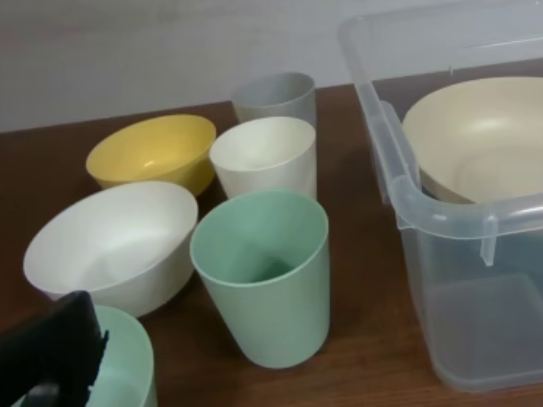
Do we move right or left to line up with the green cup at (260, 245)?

left

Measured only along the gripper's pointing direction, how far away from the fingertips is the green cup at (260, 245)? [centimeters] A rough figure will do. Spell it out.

seventeen centimetres

